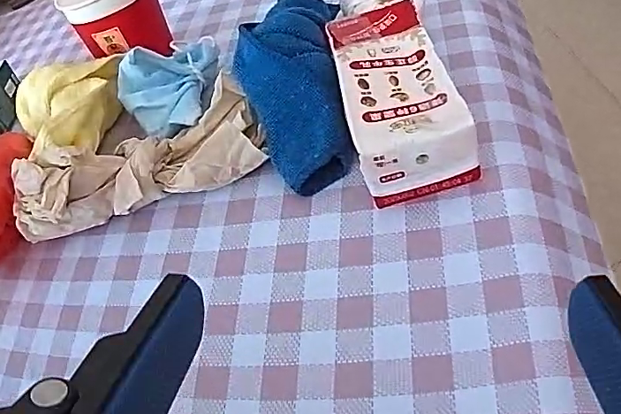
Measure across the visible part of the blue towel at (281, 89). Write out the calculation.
True size ≈ 4.6 cm
Opposite edges: (245, 94), (337, 83)
Apparent size = √((337 - 245)² + (94 - 83)²) = 93 px
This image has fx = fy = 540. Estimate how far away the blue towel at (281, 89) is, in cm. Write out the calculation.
Distance = focal length × true size / apparent size = 540 × 4.6 / 93 = 26.7 cm
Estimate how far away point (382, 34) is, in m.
0.280
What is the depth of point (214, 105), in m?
0.272
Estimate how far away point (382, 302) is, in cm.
20.6
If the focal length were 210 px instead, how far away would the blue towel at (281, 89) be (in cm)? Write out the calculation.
Distance = focal length × true size / apparent size = 210 × 4.6 / 93 = 10.4 cm
